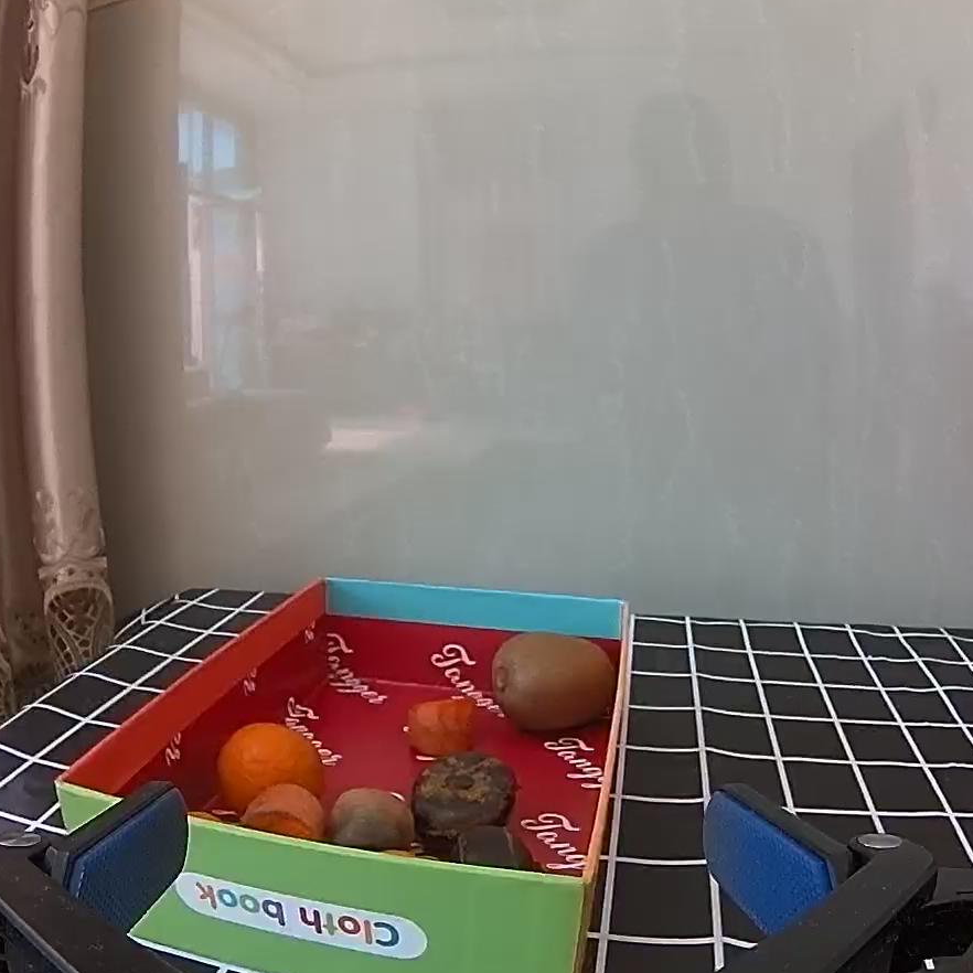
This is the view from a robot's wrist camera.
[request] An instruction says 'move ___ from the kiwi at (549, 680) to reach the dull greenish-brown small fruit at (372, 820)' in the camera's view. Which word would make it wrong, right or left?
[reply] Right.
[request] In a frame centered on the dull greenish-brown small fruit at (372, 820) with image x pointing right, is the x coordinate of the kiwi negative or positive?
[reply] Positive.
